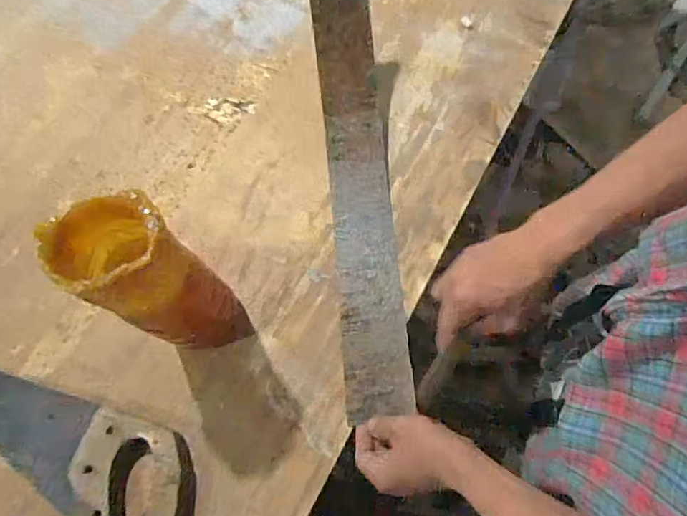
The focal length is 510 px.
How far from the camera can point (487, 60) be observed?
73.4 cm

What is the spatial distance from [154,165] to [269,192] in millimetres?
168

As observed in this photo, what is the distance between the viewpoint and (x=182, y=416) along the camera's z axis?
0.582 metres

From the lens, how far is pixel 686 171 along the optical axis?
0.356 metres

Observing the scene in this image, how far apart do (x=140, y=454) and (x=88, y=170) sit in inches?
15.11

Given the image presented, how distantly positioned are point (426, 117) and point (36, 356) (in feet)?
1.840

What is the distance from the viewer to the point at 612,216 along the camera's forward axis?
39.1cm

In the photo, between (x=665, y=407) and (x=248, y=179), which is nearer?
(x=665, y=407)

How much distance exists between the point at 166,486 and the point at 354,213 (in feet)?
1.179

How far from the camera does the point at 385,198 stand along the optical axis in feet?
2.162

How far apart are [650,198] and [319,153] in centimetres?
42.8

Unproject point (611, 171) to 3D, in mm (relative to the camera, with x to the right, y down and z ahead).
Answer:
(230, -74, 404)

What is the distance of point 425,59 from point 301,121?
0.212m

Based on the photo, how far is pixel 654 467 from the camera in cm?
28.0

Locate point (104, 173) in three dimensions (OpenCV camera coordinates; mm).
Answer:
(-312, -115, 726)

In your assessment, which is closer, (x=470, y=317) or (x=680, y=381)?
(x=680, y=381)

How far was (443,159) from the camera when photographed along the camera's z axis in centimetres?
67.1

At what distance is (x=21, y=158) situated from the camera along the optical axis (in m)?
0.758

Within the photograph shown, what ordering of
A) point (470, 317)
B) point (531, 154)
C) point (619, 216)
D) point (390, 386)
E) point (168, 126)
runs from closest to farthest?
point (619, 216) < point (470, 317) < point (390, 386) < point (168, 126) < point (531, 154)

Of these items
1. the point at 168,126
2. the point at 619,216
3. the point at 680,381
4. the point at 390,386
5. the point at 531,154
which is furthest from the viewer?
the point at 531,154

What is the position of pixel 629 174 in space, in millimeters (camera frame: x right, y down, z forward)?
(237, -69, 389)

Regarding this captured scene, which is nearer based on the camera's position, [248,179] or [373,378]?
[373,378]

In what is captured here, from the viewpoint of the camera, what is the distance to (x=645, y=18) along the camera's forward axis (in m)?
1.653
